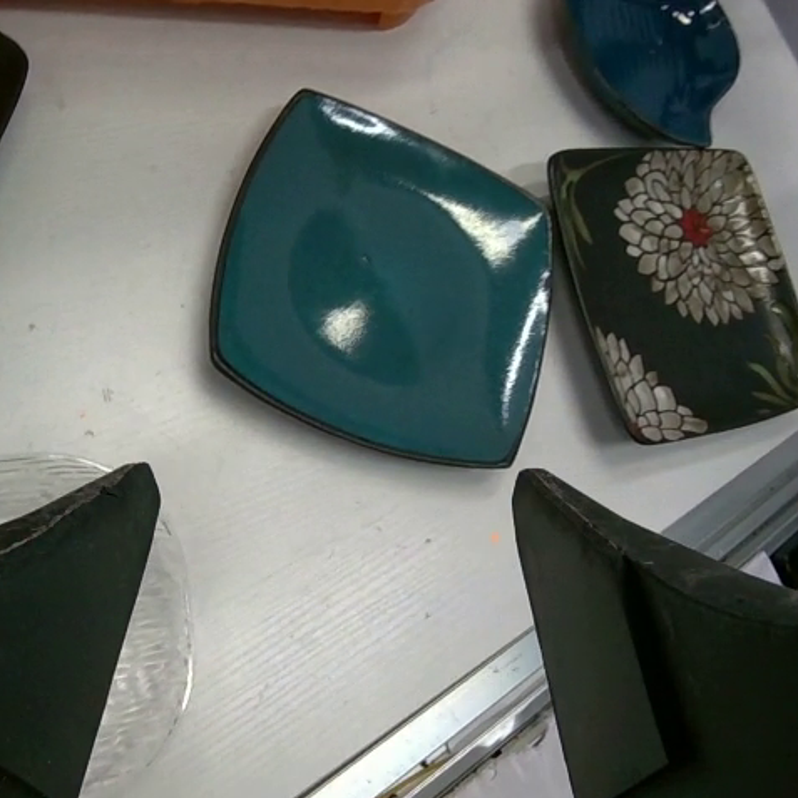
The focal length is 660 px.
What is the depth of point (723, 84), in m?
0.48
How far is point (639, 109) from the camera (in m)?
0.44
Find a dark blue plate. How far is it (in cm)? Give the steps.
Location: (380, 296)
Endpoints: (228, 227), (542, 343)
Apparent size = √((542 − 228)² + (343 − 227)²) = 335 px
Physical size ≈ 18.2 cm
Distance from the camera = focal length × physical size / apparent size = 660 × 18.2 / 335 = 35.9 cm
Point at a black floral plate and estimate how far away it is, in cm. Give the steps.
Location: (681, 283)
Endpoints: (638, 150), (731, 427)
Apparent size = √((731 − 638)² + (427 − 150)²) = 292 px
Physical size ≈ 19.2 cm
Distance from the camera = focal length × physical size / apparent size = 660 × 19.2 / 292 = 43.4 cm
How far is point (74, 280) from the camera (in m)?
0.31
